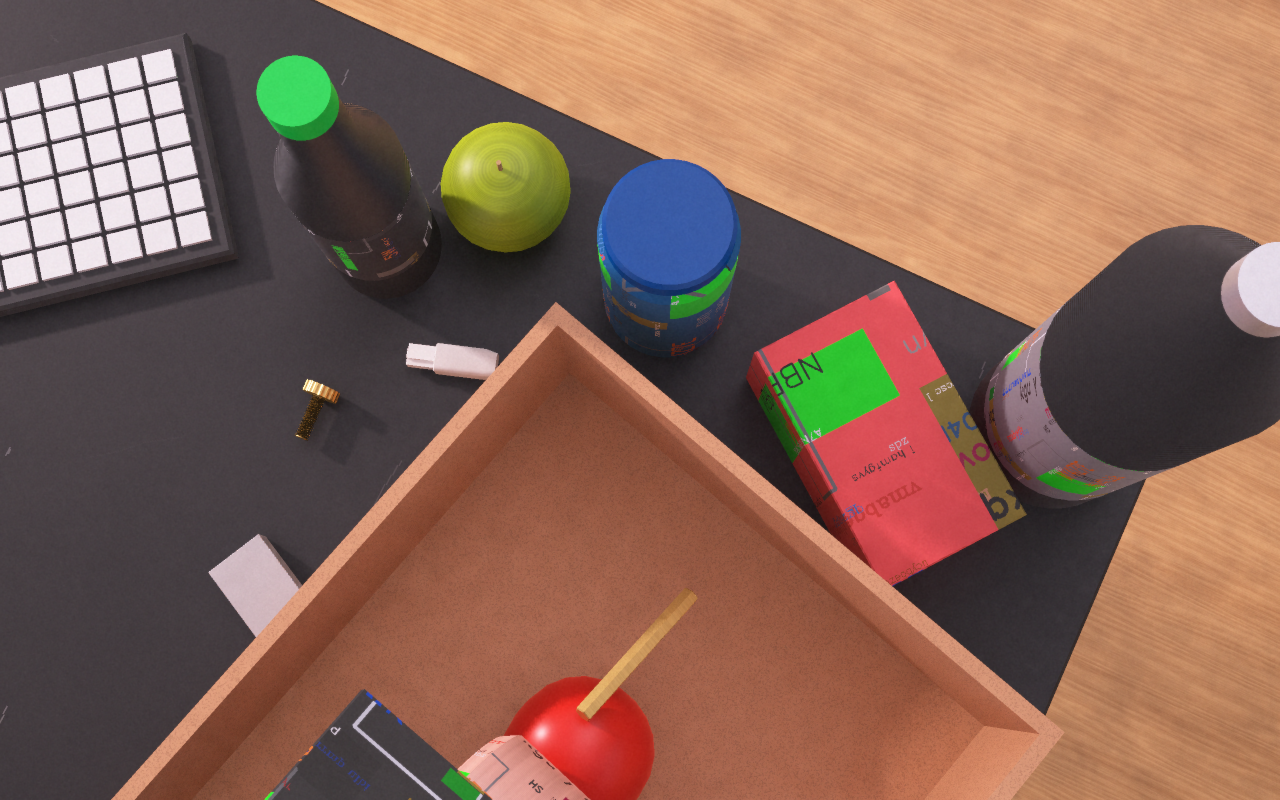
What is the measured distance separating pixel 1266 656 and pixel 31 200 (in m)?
1.18

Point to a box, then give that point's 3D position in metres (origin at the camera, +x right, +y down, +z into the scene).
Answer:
[882,436], at (0.119, 0.018, 0.772)

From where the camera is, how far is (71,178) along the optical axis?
33.47 inches

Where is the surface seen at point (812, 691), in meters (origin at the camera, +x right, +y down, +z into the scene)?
(0.089, 0.151, 0.815)

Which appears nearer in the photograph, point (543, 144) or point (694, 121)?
point (543, 144)

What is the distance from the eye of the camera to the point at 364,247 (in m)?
0.76

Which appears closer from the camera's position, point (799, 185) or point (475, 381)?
point (475, 381)

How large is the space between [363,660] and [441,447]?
0.525 ft

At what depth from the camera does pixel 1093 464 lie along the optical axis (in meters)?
0.69

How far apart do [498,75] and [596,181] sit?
2.521 ft

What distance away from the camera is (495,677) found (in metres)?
0.82

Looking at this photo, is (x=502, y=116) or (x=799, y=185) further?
(x=799, y=185)

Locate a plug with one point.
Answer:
(453, 360)

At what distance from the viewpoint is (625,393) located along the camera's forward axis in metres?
0.75

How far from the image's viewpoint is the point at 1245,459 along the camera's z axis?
5.005 ft

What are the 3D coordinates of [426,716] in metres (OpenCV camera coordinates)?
(-0.110, 0.164, 0.814)

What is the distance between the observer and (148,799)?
718mm

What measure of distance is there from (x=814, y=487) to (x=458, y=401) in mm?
196

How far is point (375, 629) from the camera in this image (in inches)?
32.35
